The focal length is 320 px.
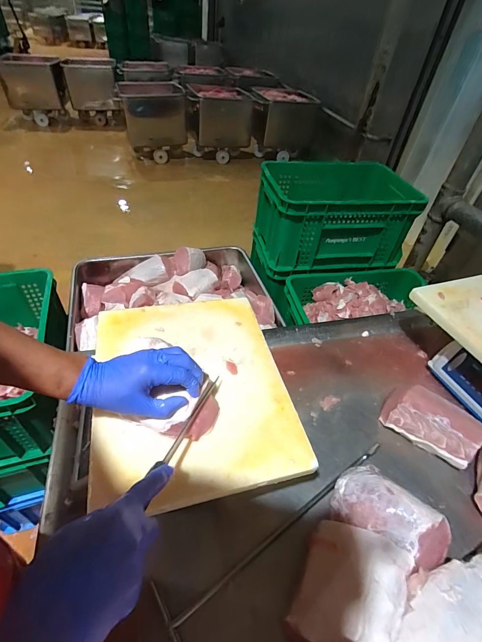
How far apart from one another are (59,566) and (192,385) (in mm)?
228

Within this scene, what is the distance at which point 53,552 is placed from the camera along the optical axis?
0.876 feet

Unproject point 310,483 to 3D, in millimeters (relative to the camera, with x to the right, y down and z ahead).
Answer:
(120, 281, 560)

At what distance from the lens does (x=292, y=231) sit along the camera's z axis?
3.414ft

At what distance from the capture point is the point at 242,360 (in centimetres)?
57.3

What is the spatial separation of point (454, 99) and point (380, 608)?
2851 millimetres

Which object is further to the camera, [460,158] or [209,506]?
[460,158]

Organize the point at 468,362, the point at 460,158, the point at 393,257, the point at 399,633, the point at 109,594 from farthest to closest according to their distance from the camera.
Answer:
the point at 460,158 → the point at 393,257 → the point at 468,362 → the point at 399,633 → the point at 109,594

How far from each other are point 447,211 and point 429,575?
1.837 meters

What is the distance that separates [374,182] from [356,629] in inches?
48.57

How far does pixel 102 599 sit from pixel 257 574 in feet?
0.990

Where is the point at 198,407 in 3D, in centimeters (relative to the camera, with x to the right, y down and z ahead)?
(-6.0, 12.3, 46.0)

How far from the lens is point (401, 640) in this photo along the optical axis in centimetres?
38.6

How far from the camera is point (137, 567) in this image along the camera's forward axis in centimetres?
28.0

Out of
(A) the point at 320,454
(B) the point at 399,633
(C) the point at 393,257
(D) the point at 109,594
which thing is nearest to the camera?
(D) the point at 109,594

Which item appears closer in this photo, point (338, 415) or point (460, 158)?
point (338, 415)

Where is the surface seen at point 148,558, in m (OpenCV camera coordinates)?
(-0.134, 0.346, 0.471)

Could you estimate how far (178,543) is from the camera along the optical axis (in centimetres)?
48.8

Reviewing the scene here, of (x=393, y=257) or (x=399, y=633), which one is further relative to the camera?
(x=393, y=257)

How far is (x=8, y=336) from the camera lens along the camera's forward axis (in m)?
0.375

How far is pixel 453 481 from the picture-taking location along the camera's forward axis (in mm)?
569

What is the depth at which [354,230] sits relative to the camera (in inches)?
42.19

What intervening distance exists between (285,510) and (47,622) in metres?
0.369
